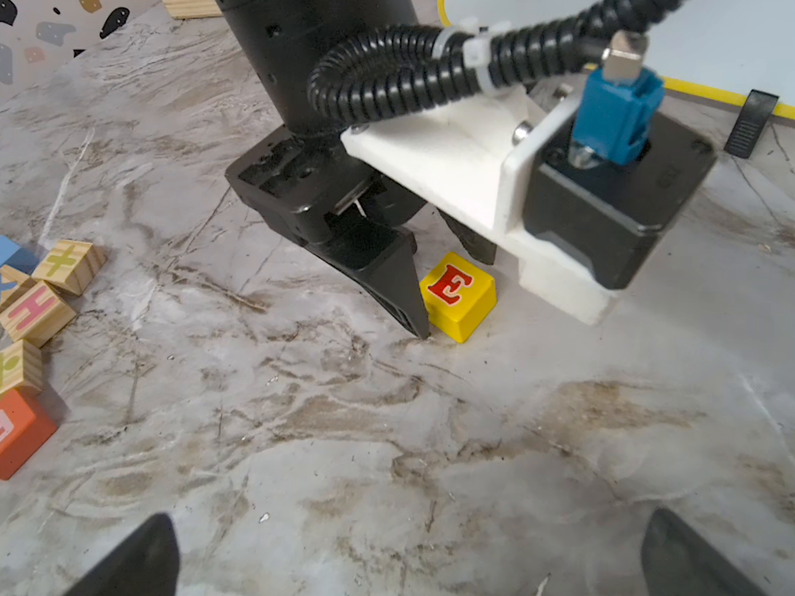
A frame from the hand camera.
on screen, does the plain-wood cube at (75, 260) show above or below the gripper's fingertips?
above
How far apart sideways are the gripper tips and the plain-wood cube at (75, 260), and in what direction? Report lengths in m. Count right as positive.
-0.210
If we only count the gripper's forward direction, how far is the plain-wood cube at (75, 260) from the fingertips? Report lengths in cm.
20.5
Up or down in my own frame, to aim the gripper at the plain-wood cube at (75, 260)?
down
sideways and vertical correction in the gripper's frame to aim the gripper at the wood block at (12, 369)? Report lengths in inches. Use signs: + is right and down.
-8.5, 3.0
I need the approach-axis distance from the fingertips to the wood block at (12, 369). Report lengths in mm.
144
